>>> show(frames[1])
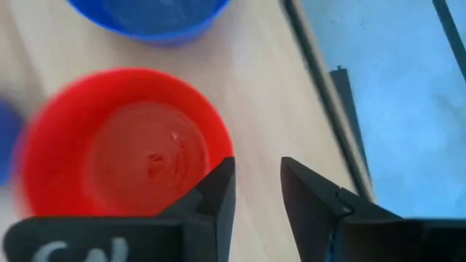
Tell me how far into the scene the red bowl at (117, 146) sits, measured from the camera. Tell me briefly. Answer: Depth: 21.9 cm.
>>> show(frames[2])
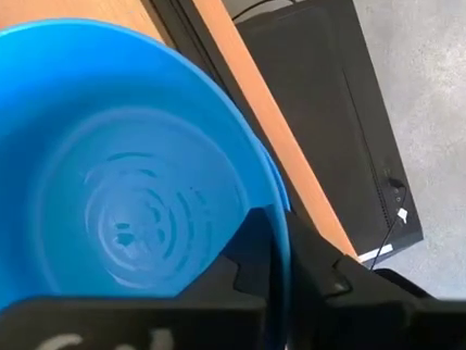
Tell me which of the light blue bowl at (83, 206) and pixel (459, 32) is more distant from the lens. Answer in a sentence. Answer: My answer is pixel (459, 32).
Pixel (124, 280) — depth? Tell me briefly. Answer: 14.3 cm.
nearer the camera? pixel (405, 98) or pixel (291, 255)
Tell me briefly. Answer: Should be pixel (291, 255).
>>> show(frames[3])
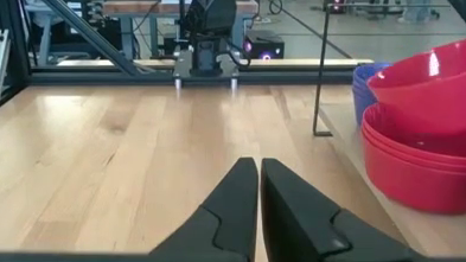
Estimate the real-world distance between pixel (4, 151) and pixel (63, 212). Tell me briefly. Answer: ~22.1 cm
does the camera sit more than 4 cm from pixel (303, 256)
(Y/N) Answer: Y
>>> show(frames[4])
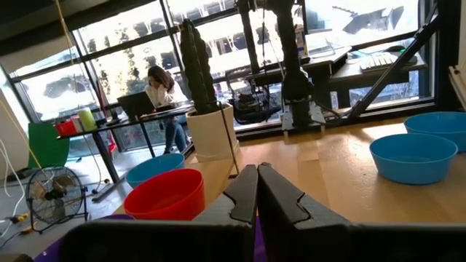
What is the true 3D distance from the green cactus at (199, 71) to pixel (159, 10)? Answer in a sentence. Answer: My estimate is 301.8 cm.
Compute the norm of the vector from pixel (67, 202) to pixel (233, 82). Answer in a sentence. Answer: It's about 234.0 cm.
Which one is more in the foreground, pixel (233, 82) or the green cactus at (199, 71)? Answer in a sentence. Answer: It looks like the green cactus at (199, 71) is nearer.
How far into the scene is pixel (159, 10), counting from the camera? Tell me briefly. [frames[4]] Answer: Estimated at 307.8 cm.
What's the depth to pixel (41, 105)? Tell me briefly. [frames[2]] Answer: About 12.3 cm.
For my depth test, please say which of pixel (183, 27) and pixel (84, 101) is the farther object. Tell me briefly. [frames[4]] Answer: Pixel (84, 101).
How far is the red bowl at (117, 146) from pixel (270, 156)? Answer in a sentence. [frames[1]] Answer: My estimate is 14.2 cm.
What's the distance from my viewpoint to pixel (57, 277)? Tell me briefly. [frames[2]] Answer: Depth: 14.0 cm.
